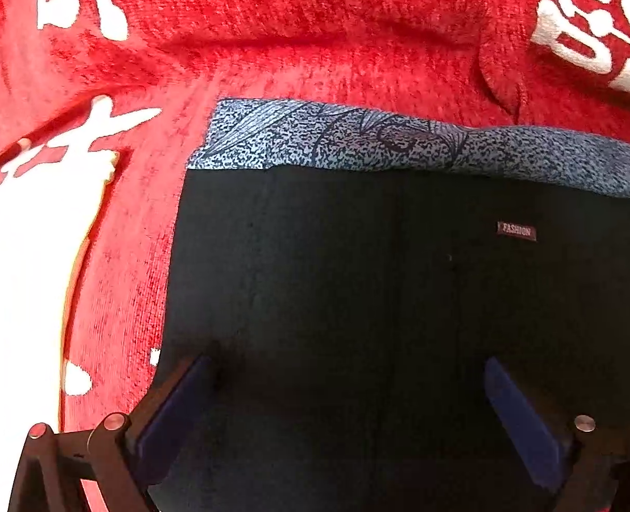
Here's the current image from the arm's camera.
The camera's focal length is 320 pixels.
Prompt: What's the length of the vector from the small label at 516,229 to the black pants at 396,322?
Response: 63 mm

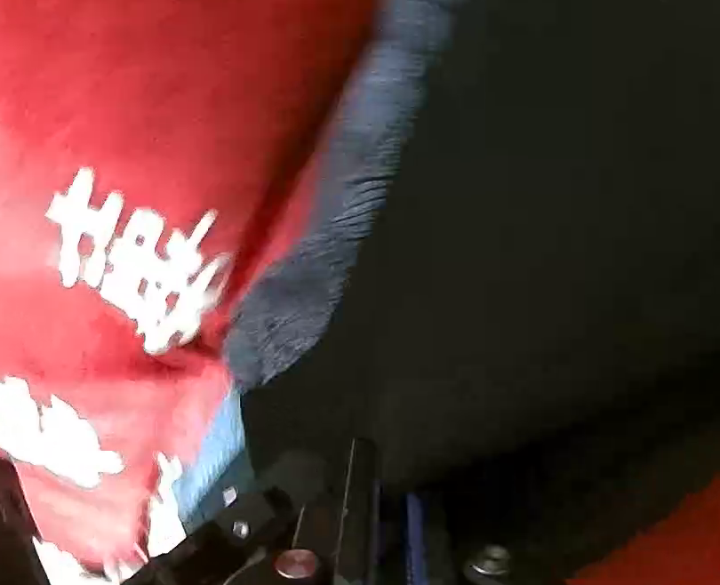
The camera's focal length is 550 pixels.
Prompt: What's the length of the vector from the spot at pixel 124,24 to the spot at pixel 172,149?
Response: 75 mm

